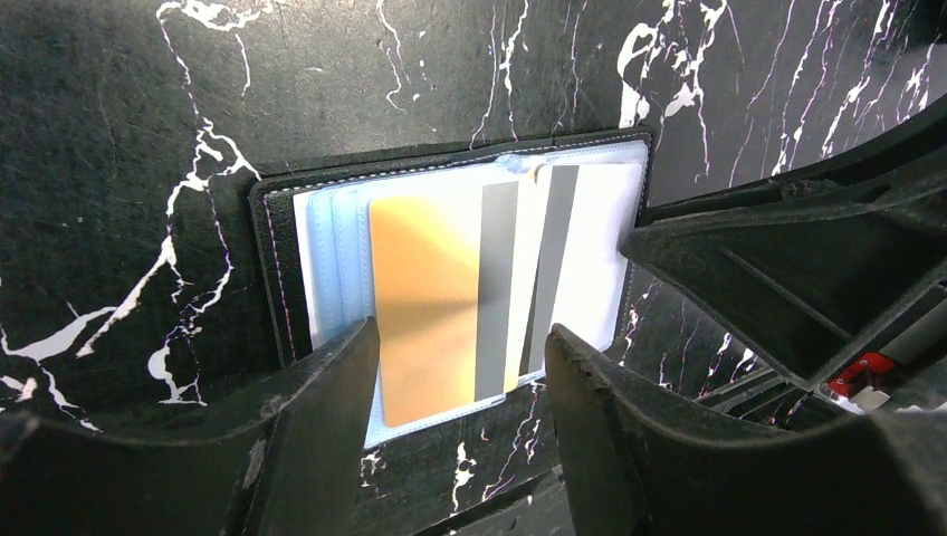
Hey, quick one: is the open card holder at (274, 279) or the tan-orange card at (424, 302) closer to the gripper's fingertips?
the tan-orange card
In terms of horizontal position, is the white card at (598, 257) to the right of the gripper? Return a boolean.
true
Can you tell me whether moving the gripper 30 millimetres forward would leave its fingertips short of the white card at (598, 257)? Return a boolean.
true
